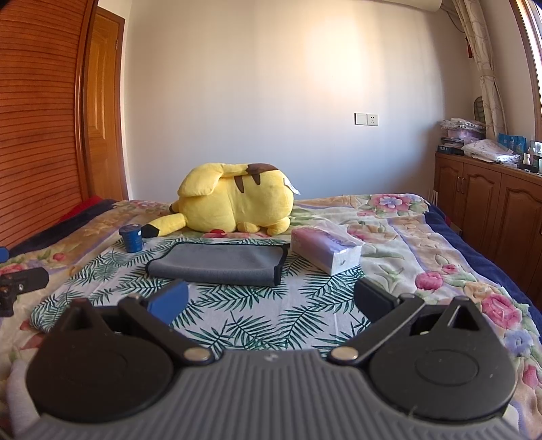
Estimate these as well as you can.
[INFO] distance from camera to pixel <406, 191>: 1.7 meters
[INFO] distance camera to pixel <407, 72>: 1.4 meters
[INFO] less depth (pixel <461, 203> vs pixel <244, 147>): pixel <461, 203>
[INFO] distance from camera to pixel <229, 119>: 1.7 meters
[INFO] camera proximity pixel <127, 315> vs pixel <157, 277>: pixel <127, 315>
